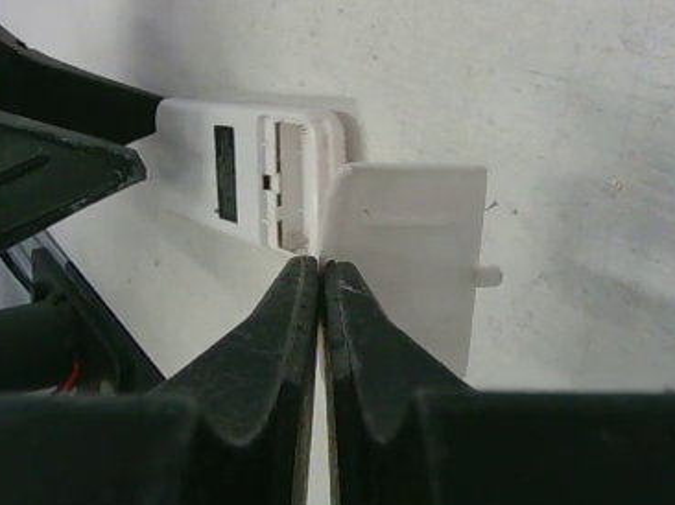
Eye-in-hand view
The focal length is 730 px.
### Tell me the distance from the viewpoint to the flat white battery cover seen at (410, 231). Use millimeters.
150 millimeters

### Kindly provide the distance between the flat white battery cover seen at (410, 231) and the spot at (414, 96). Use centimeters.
7.6 centimeters

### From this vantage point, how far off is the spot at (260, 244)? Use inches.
10.4 inches

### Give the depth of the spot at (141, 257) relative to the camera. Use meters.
0.418 meters

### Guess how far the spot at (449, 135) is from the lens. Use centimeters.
20.4 centimeters

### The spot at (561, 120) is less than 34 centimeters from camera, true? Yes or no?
yes

